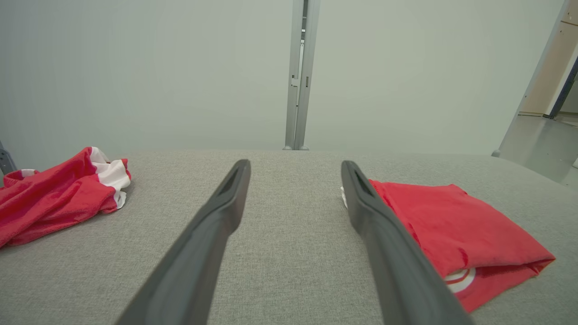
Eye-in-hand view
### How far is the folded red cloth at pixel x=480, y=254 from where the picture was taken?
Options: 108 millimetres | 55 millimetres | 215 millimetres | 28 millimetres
215 millimetres

